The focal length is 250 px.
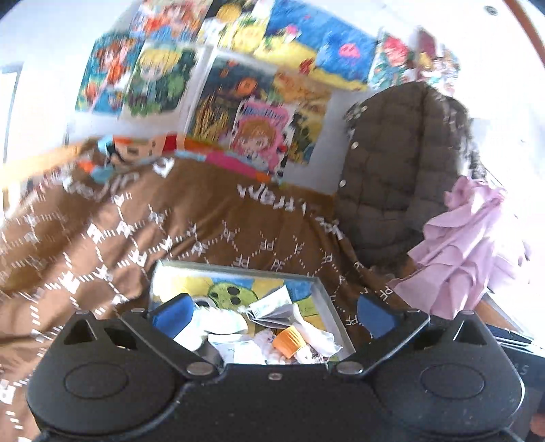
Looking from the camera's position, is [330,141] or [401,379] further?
[330,141]

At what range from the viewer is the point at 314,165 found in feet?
3.631

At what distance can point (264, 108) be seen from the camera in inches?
37.70

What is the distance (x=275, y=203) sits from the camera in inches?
27.38

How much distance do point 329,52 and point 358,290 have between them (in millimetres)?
1001

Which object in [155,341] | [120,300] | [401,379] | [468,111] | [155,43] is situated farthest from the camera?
[155,43]

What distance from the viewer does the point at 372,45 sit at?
0.920 metres

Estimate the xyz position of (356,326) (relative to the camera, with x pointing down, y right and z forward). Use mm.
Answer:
(209, 183, 529)

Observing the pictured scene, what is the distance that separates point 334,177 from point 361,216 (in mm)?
418

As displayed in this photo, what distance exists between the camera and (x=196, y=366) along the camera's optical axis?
0.200ft

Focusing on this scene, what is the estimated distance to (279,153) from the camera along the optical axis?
104.1cm

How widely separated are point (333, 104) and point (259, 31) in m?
0.467

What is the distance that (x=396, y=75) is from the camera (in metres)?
1.002

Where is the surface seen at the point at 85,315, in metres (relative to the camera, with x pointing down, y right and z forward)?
(0.033, -0.076, 0.077)

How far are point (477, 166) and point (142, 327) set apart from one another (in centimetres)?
105.4

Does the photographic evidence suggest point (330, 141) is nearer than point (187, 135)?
No

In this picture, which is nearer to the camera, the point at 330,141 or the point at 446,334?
the point at 446,334

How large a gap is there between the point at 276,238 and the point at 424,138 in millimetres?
557

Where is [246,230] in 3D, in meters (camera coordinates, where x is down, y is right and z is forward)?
(-0.008, -0.068, 0.604)

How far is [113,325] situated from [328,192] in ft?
3.781

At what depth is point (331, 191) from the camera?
116.7 cm

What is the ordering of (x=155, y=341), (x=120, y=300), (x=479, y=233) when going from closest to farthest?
1. (x=155, y=341)
2. (x=120, y=300)
3. (x=479, y=233)

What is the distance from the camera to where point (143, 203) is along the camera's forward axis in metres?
0.503
